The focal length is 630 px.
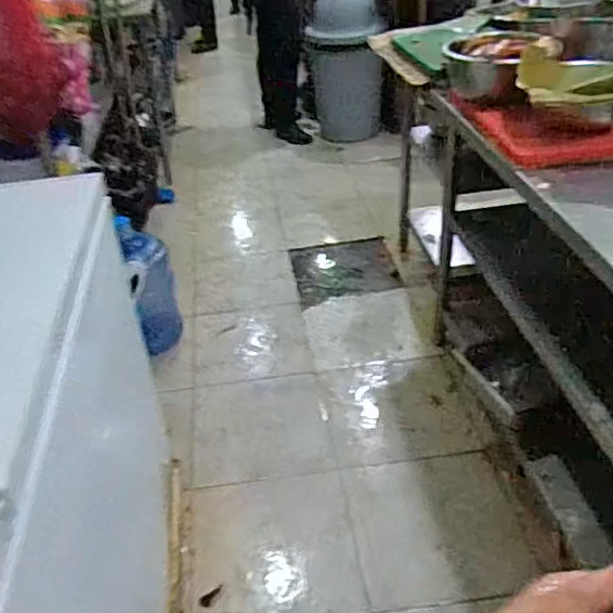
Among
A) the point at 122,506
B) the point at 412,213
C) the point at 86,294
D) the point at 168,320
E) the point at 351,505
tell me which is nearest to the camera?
the point at 86,294

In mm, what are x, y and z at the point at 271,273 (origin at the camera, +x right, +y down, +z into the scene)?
(-153, -140, 2691)

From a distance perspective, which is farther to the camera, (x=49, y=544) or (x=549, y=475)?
(x=549, y=475)

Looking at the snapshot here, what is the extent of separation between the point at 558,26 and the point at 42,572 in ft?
5.496

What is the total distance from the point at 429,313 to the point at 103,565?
140.9 centimetres

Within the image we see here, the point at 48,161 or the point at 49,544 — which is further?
the point at 48,161

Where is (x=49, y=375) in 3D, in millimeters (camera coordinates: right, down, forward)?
(-325, 87, 778)

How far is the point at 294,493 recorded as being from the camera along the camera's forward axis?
1657 mm

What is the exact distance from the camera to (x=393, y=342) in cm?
223.4

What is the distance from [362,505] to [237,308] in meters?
1.111

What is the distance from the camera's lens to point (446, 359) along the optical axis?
2.097m

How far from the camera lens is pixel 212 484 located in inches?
71.29

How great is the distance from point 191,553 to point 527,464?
859mm

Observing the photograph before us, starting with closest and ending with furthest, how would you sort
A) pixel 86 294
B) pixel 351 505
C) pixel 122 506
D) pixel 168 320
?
pixel 86 294, pixel 122 506, pixel 351 505, pixel 168 320

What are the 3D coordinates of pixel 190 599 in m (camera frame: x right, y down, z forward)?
(-0.277, 0.694, 1.493)

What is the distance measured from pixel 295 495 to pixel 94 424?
27.16 inches

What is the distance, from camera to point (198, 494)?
1767 millimetres

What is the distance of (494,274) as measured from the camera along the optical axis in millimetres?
1590

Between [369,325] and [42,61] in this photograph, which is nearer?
[42,61]

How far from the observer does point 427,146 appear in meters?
2.336

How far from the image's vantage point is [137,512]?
129.7 cm

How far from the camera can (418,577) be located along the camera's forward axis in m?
1.507

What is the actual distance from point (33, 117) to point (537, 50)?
4.221 ft
